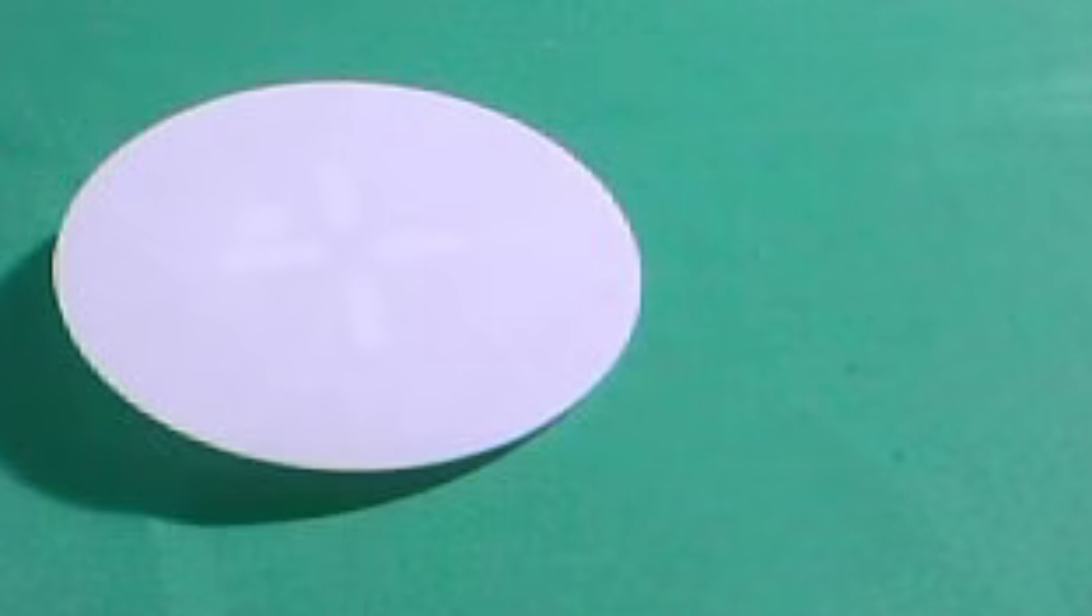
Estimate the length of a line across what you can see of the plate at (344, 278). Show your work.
Physical size ≈ 11.8 cm
Edge pixels: (54, 276), (642, 276)
Size in the image = 642 - 54 = 588 px
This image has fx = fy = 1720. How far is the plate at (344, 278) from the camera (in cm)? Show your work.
Depth = focal length * physical size / size in the image = 1720 * 11.8 / 588 = 34.5 cm
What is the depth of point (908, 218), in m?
0.355
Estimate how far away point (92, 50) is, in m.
0.435
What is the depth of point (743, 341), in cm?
33.1
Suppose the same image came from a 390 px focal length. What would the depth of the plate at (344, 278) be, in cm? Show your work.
Depth = focal length * physical size / size in the image = 390 * 11.8 / 588 = 7.8 cm
